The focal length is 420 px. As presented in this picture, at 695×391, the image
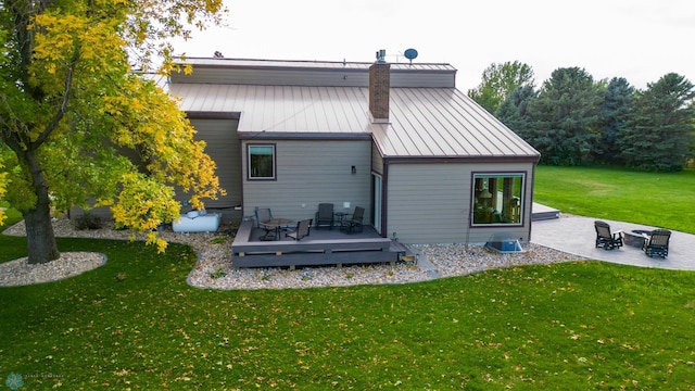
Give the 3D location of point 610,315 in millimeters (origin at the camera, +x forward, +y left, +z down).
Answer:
(8023, -5015, 2285)

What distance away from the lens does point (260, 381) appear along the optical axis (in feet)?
19.0

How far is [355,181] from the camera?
45.4 feet

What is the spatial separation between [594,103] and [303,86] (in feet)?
106

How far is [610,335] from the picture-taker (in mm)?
7262

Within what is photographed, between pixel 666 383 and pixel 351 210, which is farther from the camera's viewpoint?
pixel 351 210

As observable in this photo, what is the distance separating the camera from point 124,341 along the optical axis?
687 centimetres

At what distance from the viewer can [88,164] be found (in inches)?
382

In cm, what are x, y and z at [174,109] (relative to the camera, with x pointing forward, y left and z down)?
(867, 356, -178)

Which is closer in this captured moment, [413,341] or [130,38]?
[413,341]

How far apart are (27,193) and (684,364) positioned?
12.7m

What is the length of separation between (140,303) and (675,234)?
1664cm

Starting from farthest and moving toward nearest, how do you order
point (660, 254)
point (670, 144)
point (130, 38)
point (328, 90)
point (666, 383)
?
point (670, 144) → point (328, 90) → point (660, 254) → point (130, 38) → point (666, 383)

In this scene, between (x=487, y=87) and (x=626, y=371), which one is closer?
(x=626, y=371)

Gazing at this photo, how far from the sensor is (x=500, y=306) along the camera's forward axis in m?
8.38

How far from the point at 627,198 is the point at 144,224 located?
23.4 metres

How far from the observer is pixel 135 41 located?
9.18m

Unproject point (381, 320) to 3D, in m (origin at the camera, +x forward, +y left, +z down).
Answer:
(7.70, -0.63, 2.29)

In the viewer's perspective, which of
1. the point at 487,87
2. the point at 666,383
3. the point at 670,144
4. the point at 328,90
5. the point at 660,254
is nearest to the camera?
the point at 666,383

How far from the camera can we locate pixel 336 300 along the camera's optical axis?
865 cm

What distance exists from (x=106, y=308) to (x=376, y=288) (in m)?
5.40

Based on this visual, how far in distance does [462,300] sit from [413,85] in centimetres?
1273

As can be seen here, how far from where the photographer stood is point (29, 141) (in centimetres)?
895
